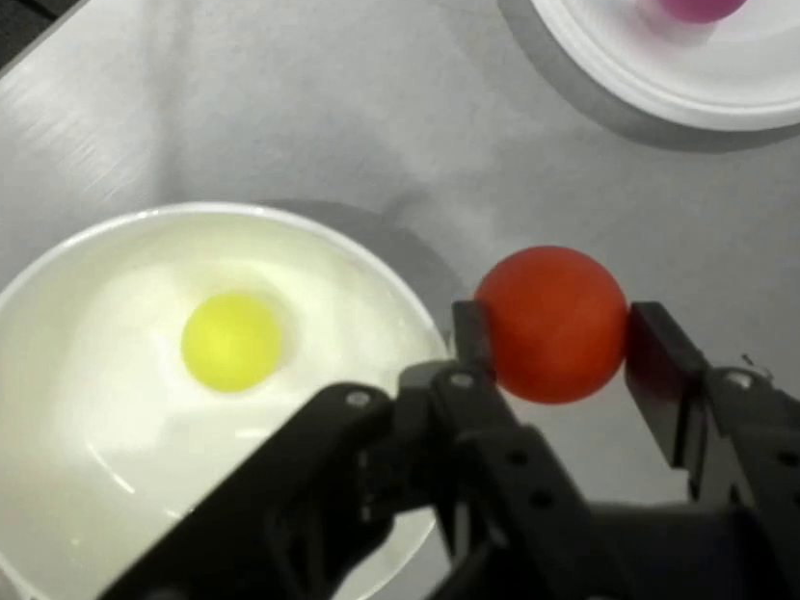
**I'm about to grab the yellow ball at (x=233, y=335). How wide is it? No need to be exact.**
4 centimetres

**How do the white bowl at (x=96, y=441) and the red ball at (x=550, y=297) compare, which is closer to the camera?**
the red ball

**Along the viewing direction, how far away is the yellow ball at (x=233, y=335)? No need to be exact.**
28 centimetres

